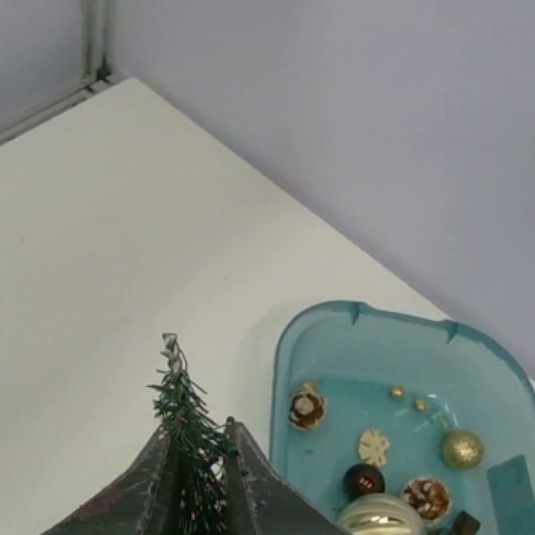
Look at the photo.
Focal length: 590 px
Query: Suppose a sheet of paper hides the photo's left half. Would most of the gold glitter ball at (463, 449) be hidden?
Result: No.
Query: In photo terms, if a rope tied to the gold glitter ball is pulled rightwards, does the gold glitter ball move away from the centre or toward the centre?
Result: Away from the centre.
